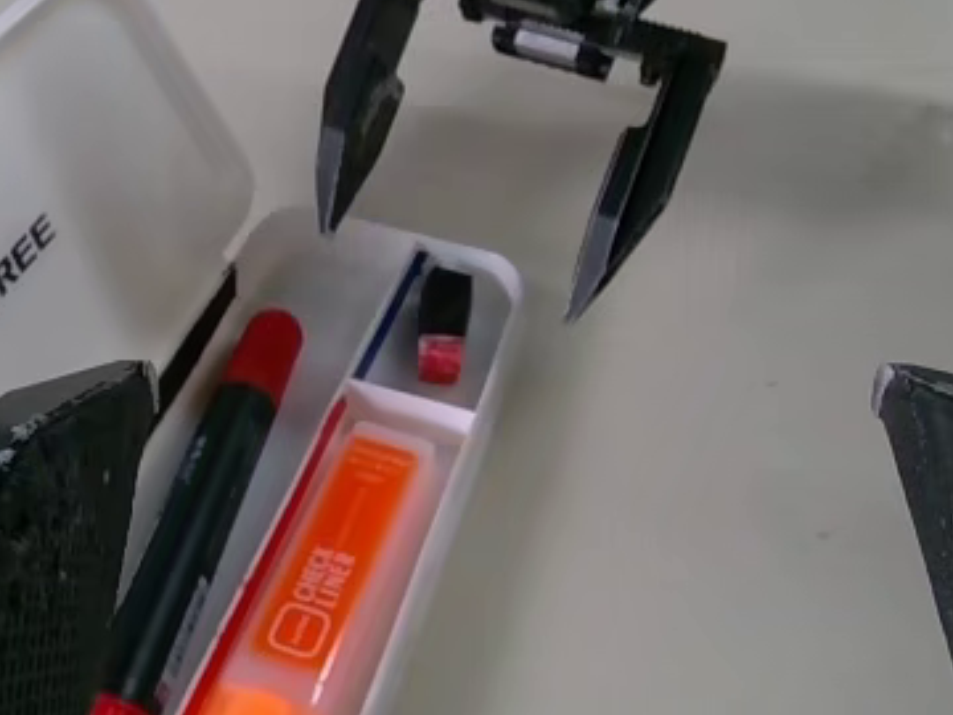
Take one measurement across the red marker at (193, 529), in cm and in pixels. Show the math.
True size: about 1.7 cm
Endpoints: (160, 516), (226, 542)
Size in the image = sqrt((226 - 160)^2 + (542 - 516)^2) = 71 px
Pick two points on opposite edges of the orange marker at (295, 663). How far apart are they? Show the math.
True size: about 3.0 cm
Endpoints: (237, 637), (363, 693)
Size in the image = sqrt((363 - 237)^2 + (693 - 637)^2) = 138 px
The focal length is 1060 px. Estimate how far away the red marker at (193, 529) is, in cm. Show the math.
Depth = focal length * true size / size in the image = 1060 * 1.7 / 71 = 25.4 cm
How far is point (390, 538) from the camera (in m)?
0.252
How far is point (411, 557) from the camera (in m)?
0.254
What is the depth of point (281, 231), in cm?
33.1
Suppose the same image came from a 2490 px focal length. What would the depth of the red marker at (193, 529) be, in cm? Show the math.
Depth = focal length * true size / size in the image = 2490 * 1.7 / 71 = 59.6 cm
